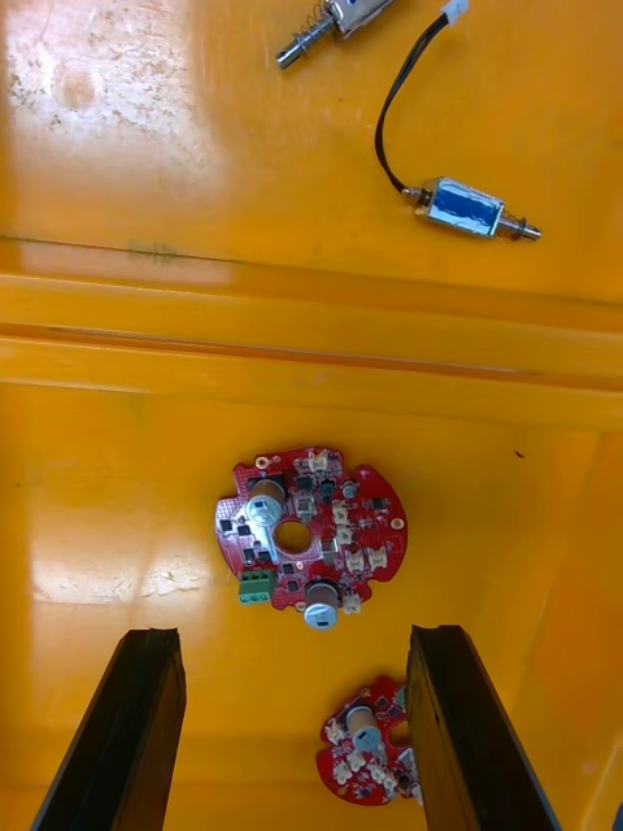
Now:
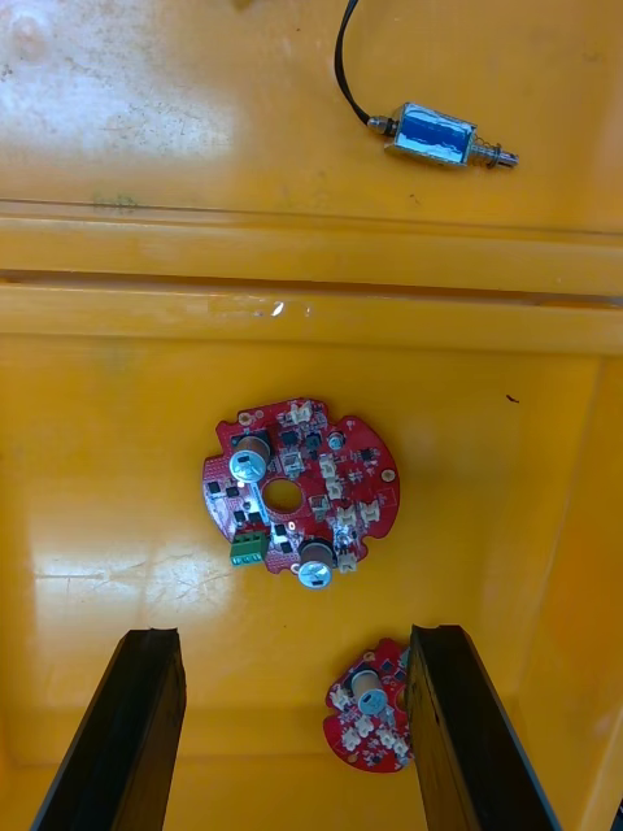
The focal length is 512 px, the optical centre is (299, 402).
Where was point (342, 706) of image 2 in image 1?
[336, 741]
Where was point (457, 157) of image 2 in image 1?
[485, 230]
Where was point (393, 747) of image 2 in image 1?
[383, 782]
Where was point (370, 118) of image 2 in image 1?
[405, 188]
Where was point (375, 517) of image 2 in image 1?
[382, 563]
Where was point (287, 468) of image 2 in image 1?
[300, 511]
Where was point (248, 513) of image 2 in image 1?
[258, 551]
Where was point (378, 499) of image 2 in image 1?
[385, 545]
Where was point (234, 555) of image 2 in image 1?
[242, 592]
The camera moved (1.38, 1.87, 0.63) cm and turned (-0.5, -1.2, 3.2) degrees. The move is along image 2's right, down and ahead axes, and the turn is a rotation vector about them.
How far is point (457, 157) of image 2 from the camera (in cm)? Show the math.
In image 1: (485, 230)
Lens distortion: small
With the camera's turn undone = (485, 230) rotated by (0.5, 1.2, -3.2) degrees = (488, 213)
Parallax in y = 213 - 157 = 56 px
Pixels from centre = 213 - 402 = -189 px
Depth = (focal length * move down - pixels from centre * move ahead) / parallax = (512 * 1.87 - (-189) * 0.63) / 56 = (957.44 - (-119.07)) / 56 = 1076.51 / 56 = 19.2 cm
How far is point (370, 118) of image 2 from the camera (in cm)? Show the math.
In image 1: (405, 188)
Lens distortion: small
With the camera's turn undone = (405, 188) rotated by (0.5, 1.2, -3.2) degrees = (404, 176)
Parallax in y = 176 - 118 = 58 px
Pixels from centre = 176 - 402 = -226 px
Depth = (focal length * move down - pixels from centre * move ahead) / parallax = (512 * 1.87 - (-226) * 0.63) / 58 = (957.44 - (-142.38)) / 58 = 1099.82 / 58 = 19.0 cm
